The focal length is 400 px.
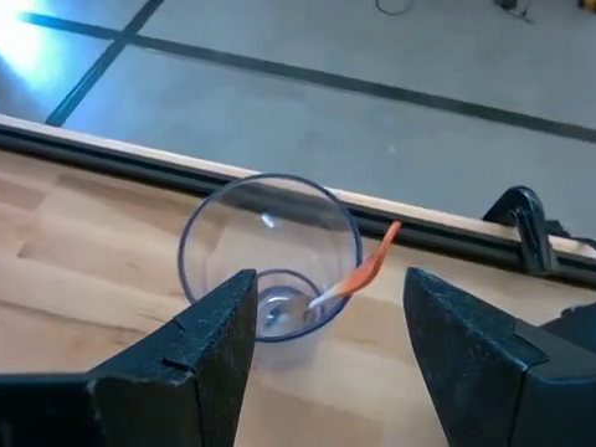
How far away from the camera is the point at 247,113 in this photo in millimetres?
1571

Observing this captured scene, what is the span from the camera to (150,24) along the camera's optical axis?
1.852 meters

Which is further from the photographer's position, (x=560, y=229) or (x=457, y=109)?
(x=457, y=109)

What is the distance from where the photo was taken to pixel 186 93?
1.625 meters

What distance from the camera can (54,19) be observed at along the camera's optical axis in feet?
6.187

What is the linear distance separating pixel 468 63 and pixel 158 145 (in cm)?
133.0

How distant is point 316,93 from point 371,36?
444 millimetres

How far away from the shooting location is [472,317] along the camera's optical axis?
77mm

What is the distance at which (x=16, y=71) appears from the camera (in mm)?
1712

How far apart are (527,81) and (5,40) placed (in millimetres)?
2291

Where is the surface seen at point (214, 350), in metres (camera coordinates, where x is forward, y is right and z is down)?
(0.066, -0.014, 0.021)

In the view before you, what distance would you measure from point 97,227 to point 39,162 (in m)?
0.107

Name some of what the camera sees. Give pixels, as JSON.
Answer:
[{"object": "spoon", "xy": [344, 284]}, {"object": "glass", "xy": [268, 268]}]

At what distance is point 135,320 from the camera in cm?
32.0

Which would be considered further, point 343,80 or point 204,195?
point 343,80

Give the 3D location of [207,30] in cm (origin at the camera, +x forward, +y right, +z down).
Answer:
(182.6, -40.5, -87.2)

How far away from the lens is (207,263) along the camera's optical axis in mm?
286
